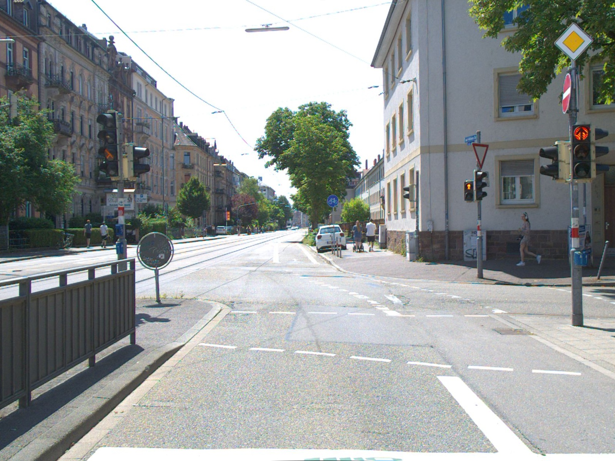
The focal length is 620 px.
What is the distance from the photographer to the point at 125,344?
25.3 ft

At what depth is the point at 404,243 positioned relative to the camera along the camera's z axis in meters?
27.4

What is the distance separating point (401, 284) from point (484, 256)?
23.2 ft

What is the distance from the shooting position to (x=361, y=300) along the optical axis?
1273 centimetres

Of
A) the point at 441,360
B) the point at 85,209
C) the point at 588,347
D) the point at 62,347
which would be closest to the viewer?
the point at 62,347

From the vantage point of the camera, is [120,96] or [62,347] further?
[120,96]

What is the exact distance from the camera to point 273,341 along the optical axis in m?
8.43

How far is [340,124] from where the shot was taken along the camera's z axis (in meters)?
63.4

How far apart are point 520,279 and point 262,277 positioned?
747 centimetres

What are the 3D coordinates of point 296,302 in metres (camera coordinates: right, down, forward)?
(-0.20, 1.37, 12.31)

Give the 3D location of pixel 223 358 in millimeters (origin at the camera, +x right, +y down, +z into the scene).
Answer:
(-991, 1442, 7372)

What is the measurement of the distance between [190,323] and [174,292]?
458cm

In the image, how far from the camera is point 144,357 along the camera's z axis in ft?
22.1

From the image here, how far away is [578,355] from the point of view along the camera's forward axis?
24.8ft

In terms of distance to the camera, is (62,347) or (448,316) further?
(448,316)

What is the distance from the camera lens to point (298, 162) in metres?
52.3

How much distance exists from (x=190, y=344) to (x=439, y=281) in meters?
10.9

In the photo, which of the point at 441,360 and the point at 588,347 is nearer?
the point at 441,360

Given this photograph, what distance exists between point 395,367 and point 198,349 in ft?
8.10

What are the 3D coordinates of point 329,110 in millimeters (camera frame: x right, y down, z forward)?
(2214, -11707, 63437)

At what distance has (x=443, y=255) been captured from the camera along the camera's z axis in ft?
75.3

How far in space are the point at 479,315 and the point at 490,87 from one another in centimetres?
1356

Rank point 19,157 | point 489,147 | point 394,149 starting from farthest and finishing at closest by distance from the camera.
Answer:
point 19,157 → point 394,149 → point 489,147
